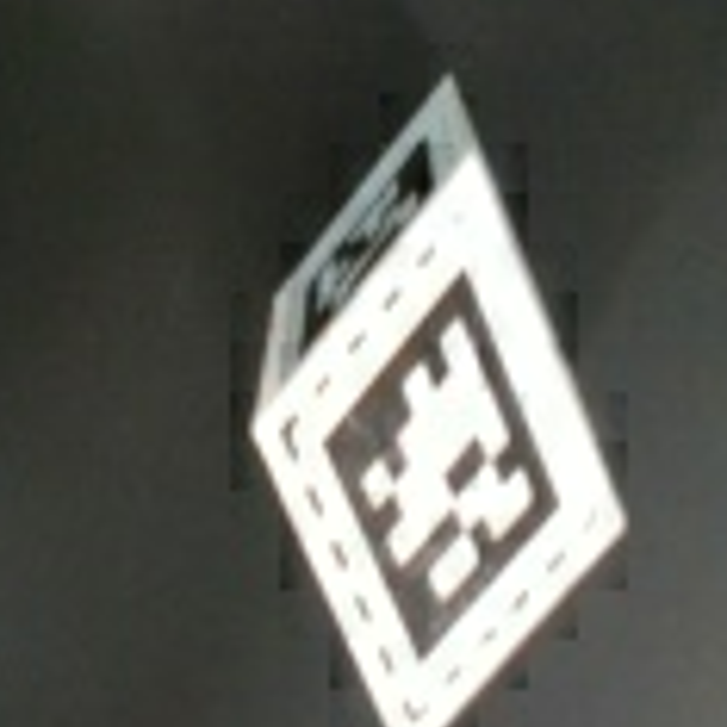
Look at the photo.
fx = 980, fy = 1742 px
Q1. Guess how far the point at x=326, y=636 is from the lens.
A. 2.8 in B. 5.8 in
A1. B. 5.8 in

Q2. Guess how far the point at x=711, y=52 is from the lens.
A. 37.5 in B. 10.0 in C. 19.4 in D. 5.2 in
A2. D. 5.2 in

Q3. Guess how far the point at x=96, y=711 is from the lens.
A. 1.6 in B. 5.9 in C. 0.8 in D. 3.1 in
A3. B. 5.9 in

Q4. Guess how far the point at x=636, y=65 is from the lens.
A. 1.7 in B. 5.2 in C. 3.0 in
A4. B. 5.2 in

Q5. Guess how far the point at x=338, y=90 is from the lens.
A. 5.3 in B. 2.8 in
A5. A. 5.3 in

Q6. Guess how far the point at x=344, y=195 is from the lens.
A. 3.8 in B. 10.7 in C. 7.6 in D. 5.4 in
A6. D. 5.4 in

